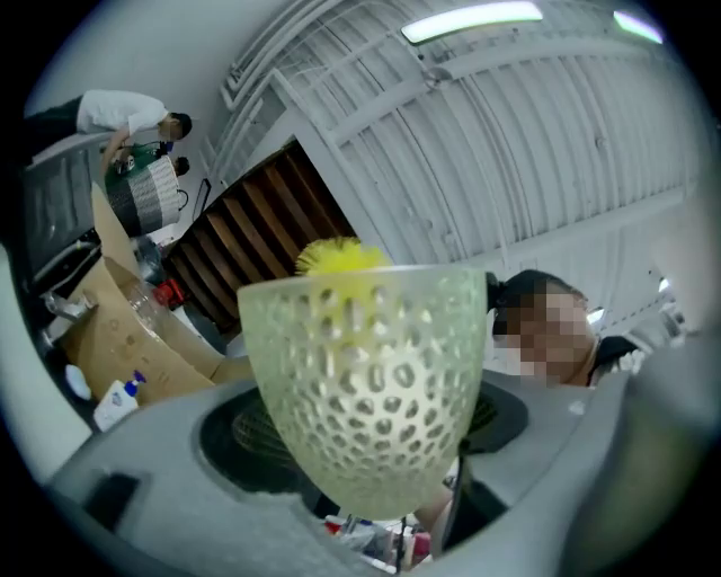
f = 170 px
- How far away from the viewer does point (394, 258) sit?
- 176 cm
